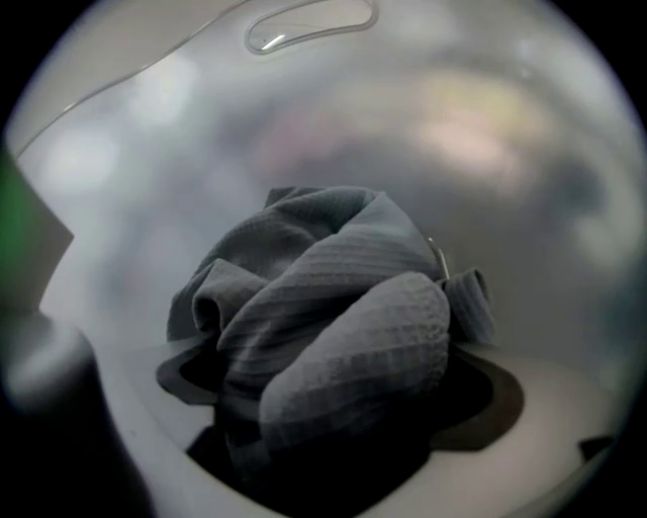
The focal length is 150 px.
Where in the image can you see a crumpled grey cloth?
(333,325)

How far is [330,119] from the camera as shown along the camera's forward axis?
13.34 inches
